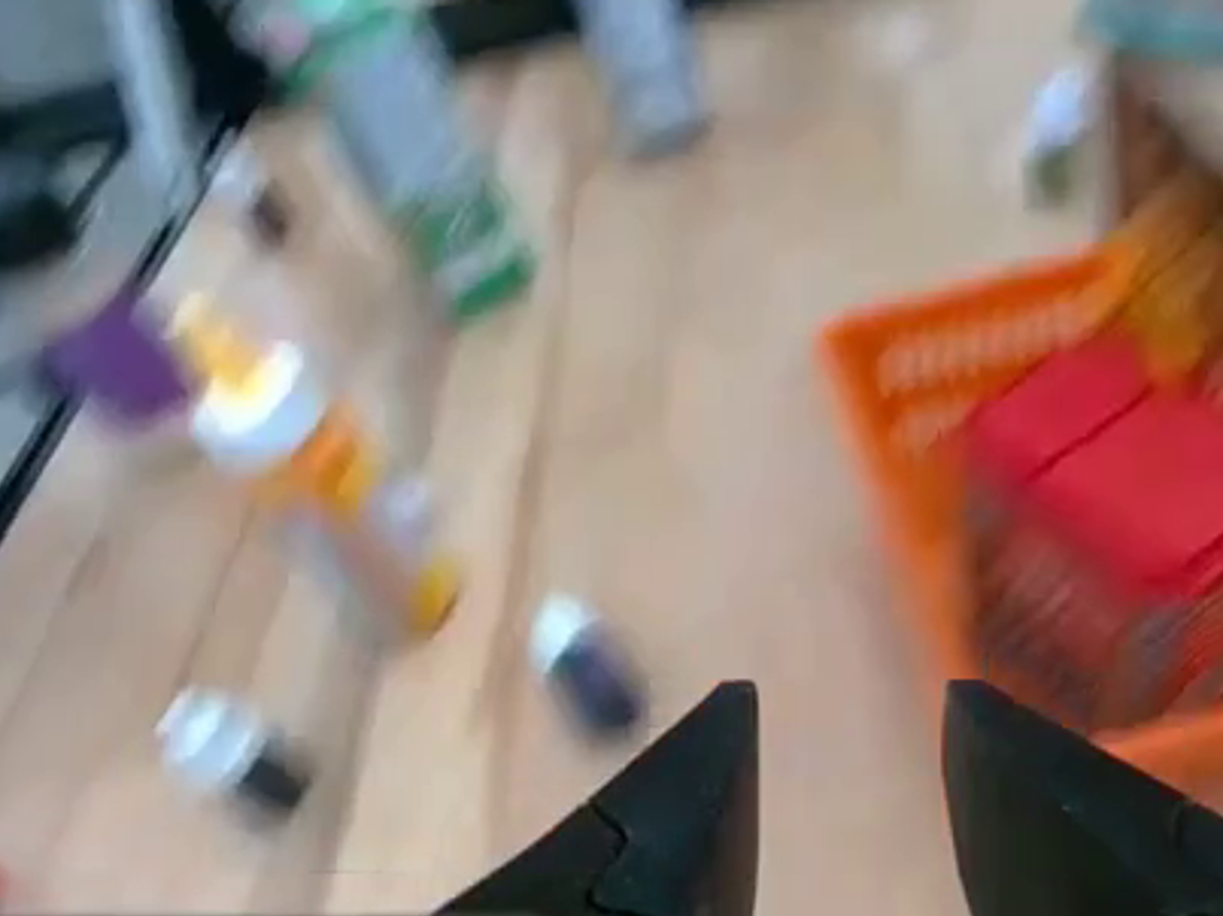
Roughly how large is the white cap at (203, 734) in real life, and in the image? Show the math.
True size ≈ 2.6 cm
Edges: (167, 710), (250, 765)
Size in pixels = √((250 − 167)² + (765 − 710)²) = 100 px
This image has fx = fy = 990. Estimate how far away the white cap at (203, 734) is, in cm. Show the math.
Depth = focal length × true size / size in pixels = 990 × 2.6 / 100 = 25.7 cm
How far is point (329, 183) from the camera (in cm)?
53.3
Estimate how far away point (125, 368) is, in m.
0.37
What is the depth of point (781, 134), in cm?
46.9
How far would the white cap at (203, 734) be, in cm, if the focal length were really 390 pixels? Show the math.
Depth = focal length × true size / size in pixels = 390 × 2.6 / 100 = 10.1 cm
